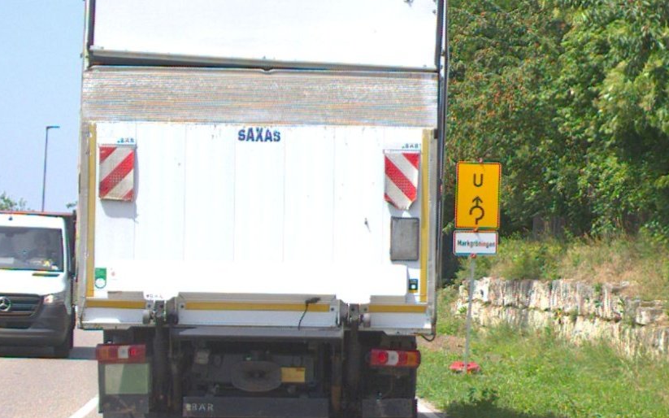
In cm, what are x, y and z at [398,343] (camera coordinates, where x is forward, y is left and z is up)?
(2156, -49, -104)

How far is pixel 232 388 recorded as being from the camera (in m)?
19.4

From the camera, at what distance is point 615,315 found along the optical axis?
4280 cm

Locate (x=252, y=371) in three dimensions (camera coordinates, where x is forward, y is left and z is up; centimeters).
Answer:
(1948, 58, -112)

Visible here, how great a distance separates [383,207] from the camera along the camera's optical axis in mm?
19178

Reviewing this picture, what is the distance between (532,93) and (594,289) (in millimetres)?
5544

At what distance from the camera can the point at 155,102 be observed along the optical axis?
19.2 m

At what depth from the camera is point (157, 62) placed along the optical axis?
1998 centimetres

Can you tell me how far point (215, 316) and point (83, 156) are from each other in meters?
1.43

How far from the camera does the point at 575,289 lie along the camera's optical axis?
4823 centimetres

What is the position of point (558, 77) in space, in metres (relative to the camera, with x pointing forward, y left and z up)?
(51.18, -4.11, 2.40)

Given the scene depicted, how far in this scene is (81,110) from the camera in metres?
19.0

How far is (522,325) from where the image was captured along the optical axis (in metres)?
53.0

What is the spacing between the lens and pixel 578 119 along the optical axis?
141 feet
